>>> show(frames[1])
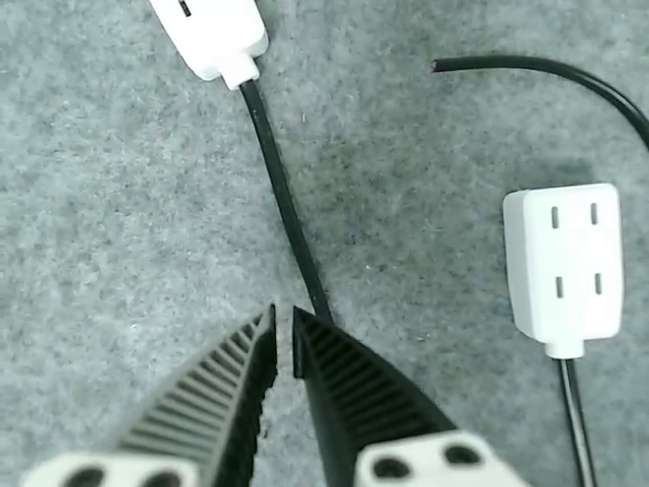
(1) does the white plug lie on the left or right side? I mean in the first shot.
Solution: Right
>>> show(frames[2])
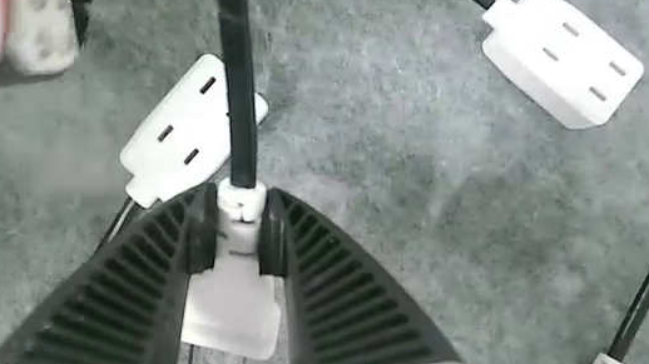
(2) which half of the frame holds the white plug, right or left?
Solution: Right
